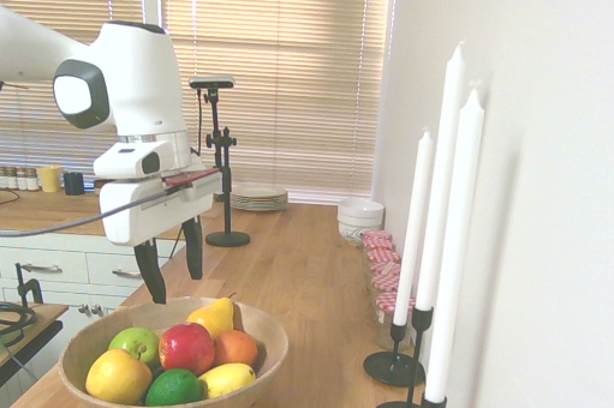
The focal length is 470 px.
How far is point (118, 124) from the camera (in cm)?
58.0
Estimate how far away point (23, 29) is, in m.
0.678
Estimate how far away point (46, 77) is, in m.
0.724
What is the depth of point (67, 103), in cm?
58.8
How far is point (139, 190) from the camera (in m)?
0.551
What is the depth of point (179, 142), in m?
0.586
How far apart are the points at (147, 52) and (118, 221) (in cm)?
19.6
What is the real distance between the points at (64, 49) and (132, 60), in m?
0.255
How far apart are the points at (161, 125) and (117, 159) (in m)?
0.066
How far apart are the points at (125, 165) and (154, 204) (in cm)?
6.8
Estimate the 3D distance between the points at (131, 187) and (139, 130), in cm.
7.6
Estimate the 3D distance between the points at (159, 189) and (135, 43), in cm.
16.7
